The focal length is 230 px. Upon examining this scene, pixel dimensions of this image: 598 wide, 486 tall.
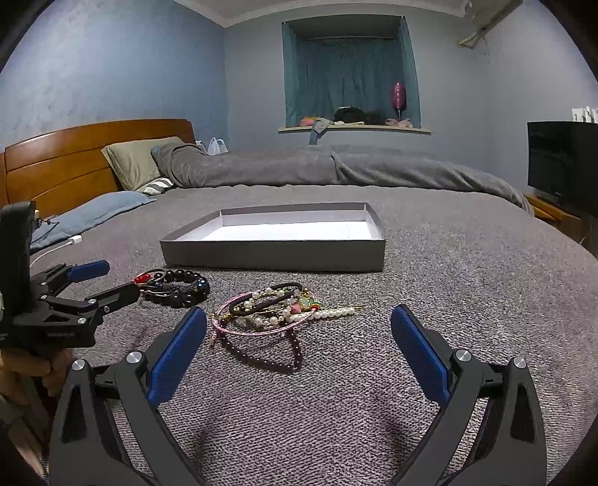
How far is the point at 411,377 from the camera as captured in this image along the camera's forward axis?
12.2 centimetres

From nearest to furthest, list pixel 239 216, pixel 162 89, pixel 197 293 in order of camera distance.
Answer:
pixel 197 293 < pixel 239 216 < pixel 162 89

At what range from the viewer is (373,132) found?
6.782 feet

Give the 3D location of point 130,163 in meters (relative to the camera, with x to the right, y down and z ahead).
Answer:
(-0.988, -0.489, 1.050)

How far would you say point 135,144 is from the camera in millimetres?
1115

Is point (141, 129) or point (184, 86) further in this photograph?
point (184, 86)

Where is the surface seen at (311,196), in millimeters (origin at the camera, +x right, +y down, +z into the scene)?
(46, -146, 669)

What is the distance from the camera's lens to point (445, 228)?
33.7 centimetres

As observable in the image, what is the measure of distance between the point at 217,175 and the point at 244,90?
184.9cm

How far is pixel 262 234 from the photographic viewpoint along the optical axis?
390mm

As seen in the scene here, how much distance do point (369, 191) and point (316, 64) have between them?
272.3cm

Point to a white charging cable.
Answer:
[60, 249]

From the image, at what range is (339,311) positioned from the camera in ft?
0.585

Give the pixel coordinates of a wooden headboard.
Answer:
[75, 161]

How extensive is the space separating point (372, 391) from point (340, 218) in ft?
1.067

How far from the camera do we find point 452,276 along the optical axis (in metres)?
0.204

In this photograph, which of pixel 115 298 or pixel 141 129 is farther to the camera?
pixel 141 129

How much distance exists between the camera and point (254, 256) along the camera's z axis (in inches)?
10.11

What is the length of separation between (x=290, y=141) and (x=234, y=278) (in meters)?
2.387
